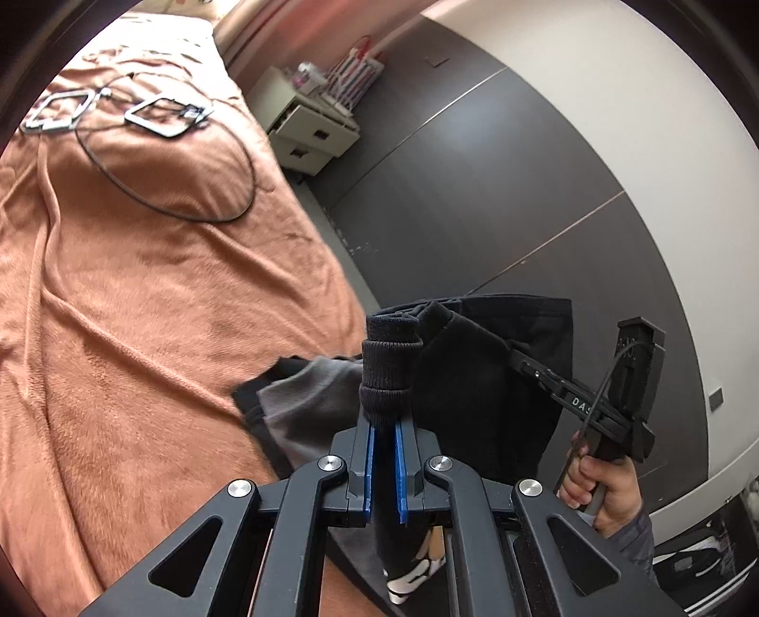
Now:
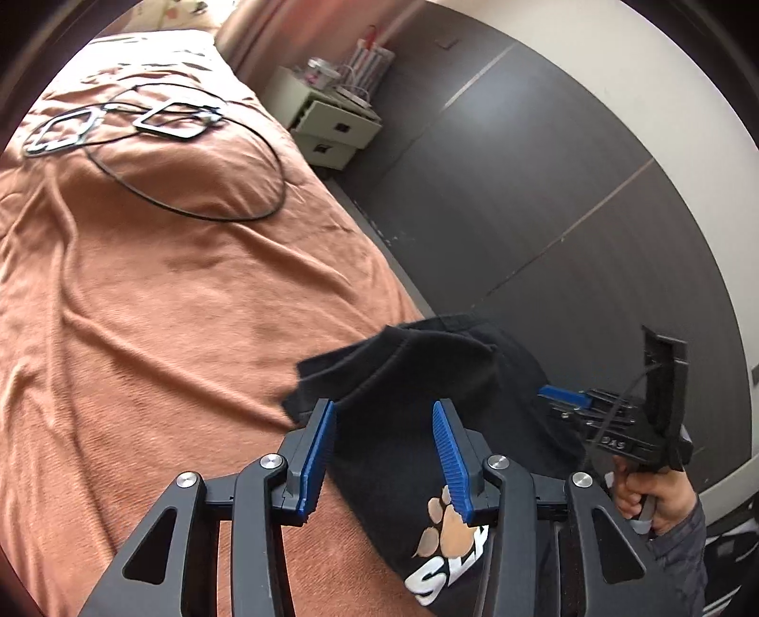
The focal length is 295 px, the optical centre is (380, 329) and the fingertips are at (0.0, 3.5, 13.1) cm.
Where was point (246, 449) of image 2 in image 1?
[197, 433]
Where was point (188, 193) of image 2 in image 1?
[164, 191]
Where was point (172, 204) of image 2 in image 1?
[149, 199]
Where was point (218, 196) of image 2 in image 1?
[191, 196]
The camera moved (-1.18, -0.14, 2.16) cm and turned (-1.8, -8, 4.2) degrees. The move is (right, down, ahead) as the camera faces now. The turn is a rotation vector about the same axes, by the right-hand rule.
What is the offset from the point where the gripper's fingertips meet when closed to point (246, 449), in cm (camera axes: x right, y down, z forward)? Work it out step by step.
In image 1: (197, 433)
Lens distortion: too large to triangulate
Depth by eye ≈ 16.5 cm
Right of the camera ≈ -8.7 cm
Down from the camera ≈ 7.7 cm
From the fingertips = (right, down, depth) - fingertips = (-8.7, 7.7, 16.5) - (0.0, 3.5, 13.1) = (-8.7, 4.2, 3.4) cm
Between the fingers? no
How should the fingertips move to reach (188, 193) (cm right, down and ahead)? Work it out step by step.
In image 1: (164, 191)
Lens distortion: too large to triangulate
Depth by eye ≈ 20.6 cm
Right of the camera ≈ -17.6 cm
Down from the camera ≈ -12.5 cm
From the fingertips = (right, down, depth) - fingertips = (-17.6, -12.5, 20.6) - (0.0, 3.5, 13.1) = (-17.6, -16.0, 7.5) cm
Between the fingers? no
